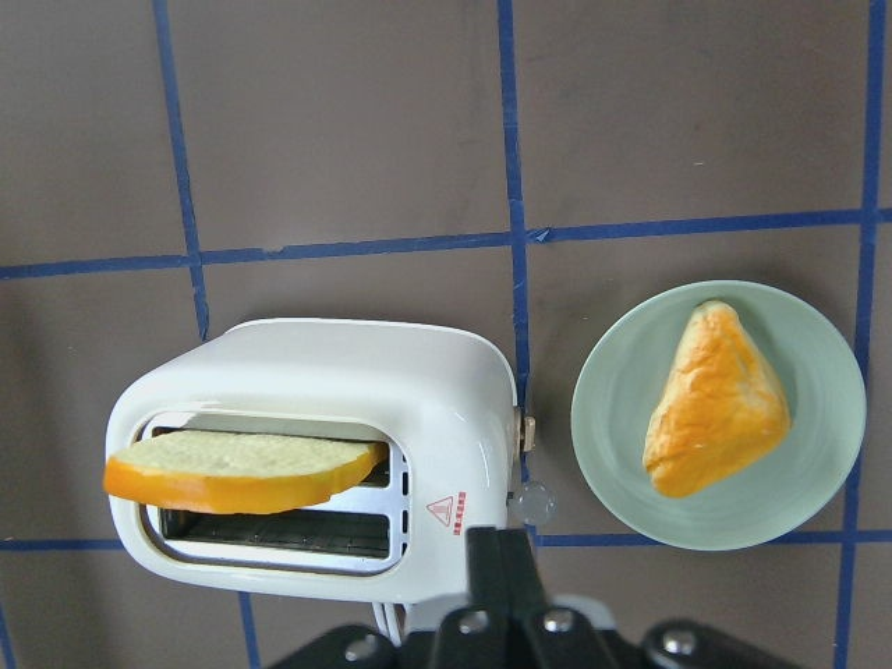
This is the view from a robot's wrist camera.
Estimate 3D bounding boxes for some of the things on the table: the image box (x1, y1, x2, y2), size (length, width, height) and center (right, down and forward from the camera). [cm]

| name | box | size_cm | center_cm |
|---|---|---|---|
| light green plate | [571, 280, 866, 551] | [19.1, 19.0, 2.0] | [18.7, 5.9, 44.9] |

